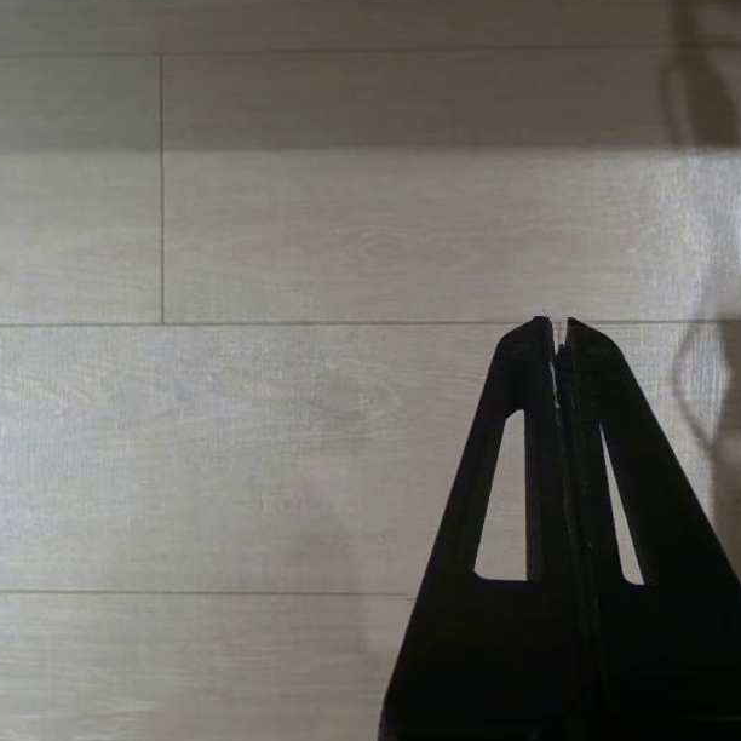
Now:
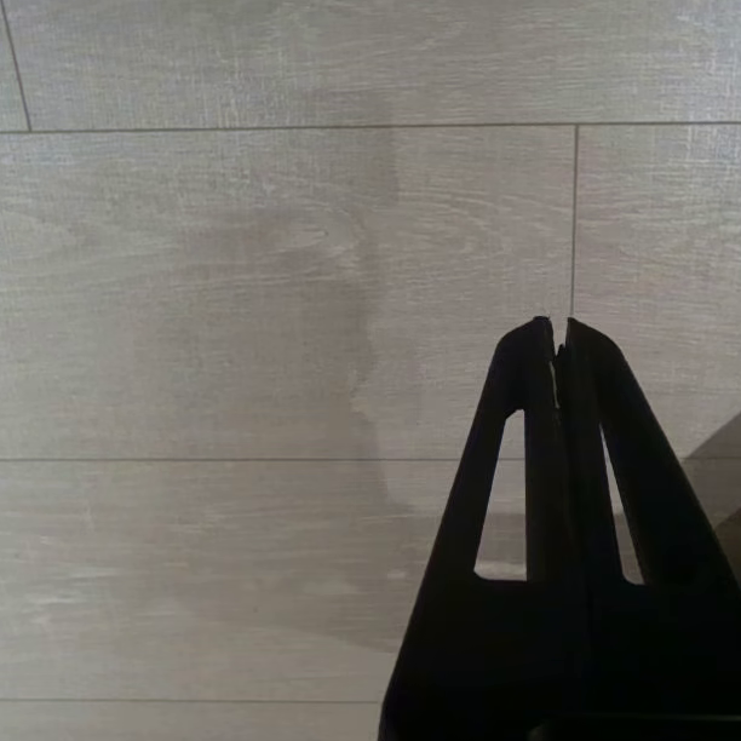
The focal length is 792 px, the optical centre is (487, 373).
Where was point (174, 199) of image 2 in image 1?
[260, 374]
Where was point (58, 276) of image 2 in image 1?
[160, 432]
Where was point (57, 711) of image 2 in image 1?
out of view
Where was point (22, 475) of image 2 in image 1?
[93, 606]
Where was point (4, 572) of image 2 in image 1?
[54, 704]
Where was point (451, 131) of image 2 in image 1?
[467, 326]
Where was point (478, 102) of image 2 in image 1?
[488, 307]
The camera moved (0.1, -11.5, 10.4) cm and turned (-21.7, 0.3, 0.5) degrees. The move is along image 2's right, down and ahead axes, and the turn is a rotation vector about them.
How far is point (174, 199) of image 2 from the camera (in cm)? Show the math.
Match in image 1: (260, 374)
Lens distortion: small
With the camera's turn undone = (260, 374) rotated by (21.7, -0.3, -0.5) degrees = (237, 61)
Shift in y = 61 - 199 = -138 px
Pixels from centre = 61 - 373 = -312 px
Depth = (focal length * move down - pixels from centre * move ahead) / shift = (792 * (-11.5) - (-312) * 10.4) / (-138) = (-9108 - (-3244.8)) / (-138) = -5863.2 / (-138) = 42.5 cm
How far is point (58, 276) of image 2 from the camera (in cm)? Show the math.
Match in image 1: (160, 432)
Lens distortion: small
With the camera's turn undone = (160, 432) rotated by (21.7, -0.3, -0.5) degrees = (140, 127)
Shift in y = 127 - 276 = -149 px
Pixels from centre = 127 - 373 = -246 px
Depth = (focal length * move down - pixels from centre * move ahead) / shift = (792 * (-11.5) - (-246) * 10.4) / (-149) = (-9108 - (-2558.4)) / (-149) = -6549.6 / (-149) = 44.0 cm
